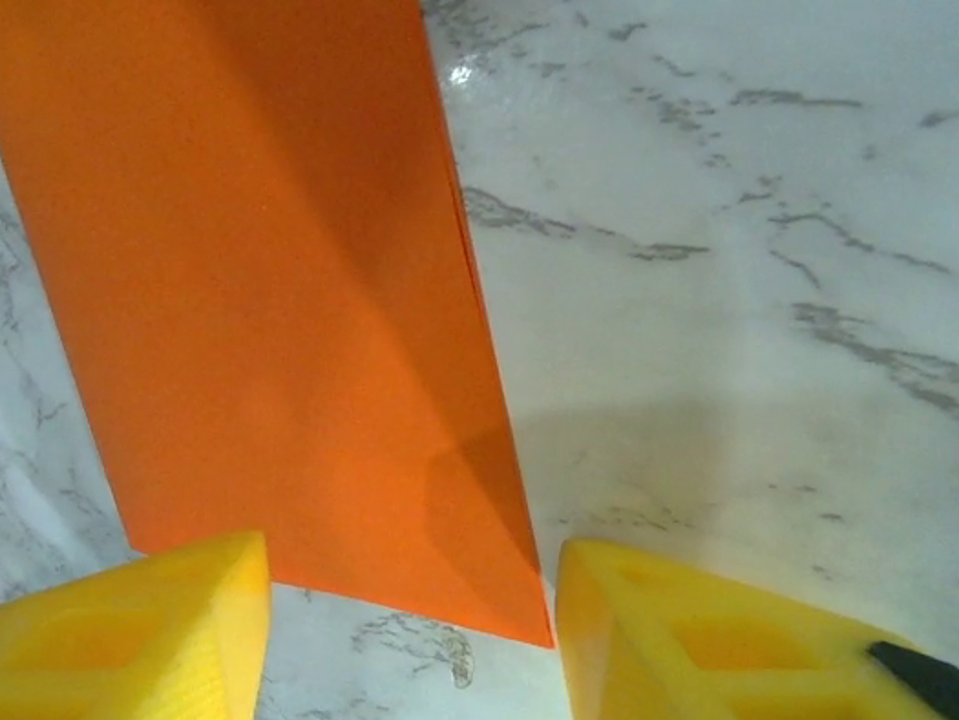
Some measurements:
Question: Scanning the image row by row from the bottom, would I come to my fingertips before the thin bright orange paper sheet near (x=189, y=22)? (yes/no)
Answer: Yes.

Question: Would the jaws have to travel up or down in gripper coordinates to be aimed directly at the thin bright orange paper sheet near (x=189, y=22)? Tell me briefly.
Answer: Move the gripper up.

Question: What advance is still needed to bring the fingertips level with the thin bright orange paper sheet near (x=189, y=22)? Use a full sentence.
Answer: The gripper's remaining advance to be level with the thin bright orange paper sheet is 3.4 centimetres.

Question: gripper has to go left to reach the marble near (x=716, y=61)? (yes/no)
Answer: no

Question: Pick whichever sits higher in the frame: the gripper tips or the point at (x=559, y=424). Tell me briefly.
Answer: In the frame, the point at (x=559, y=424) appears higher than the gripper tips.

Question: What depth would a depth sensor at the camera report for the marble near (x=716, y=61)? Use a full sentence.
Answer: In camera coordinates, the marble near (x=716, y=61) has a depth of 6.4 centimetres.

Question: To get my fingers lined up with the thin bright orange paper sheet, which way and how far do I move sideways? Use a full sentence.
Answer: The side offset from the fingertips to the thin bright orange paper sheet works out to 3.1 centimetres left.

